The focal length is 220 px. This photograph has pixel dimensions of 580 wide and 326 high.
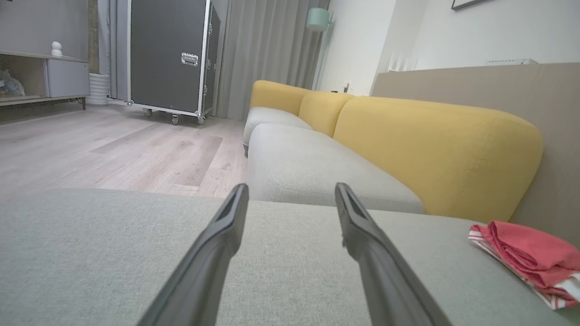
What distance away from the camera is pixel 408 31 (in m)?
1.740

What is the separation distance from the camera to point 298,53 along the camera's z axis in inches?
133.67

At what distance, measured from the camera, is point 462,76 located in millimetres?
1066

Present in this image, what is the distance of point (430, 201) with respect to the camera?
778mm

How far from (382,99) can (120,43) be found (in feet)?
11.289

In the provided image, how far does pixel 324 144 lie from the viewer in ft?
3.742

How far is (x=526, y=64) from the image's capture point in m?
0.798

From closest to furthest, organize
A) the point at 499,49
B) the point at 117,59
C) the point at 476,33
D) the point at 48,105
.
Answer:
the point at 499,49, the point at 476,33, the point at 48,105, the point at 117,59

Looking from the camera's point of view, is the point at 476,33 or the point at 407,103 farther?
the point at 476,33

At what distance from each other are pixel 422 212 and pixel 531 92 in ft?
2.052

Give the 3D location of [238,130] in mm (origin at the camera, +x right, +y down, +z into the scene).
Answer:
(-640, -525, 2775)

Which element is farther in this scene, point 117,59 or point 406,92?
point 117,59

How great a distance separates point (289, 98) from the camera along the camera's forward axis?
2.730m

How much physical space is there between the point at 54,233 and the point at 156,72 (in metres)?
2.450

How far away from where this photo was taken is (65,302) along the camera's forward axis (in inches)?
6.94

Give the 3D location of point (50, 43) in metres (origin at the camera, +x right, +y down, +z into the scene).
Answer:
(-2.372, -1.286, 2.035)

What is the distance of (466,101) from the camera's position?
103.7 centimetres

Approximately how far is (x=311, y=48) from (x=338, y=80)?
1.239 meters

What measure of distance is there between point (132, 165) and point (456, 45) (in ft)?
7.057

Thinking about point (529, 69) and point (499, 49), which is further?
point (499, 49)

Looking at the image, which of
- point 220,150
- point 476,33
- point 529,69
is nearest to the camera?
point 529,69

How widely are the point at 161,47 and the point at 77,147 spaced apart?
1310 millimetres

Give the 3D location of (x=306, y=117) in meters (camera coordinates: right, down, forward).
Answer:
(0.180, -0.606, 2.440)
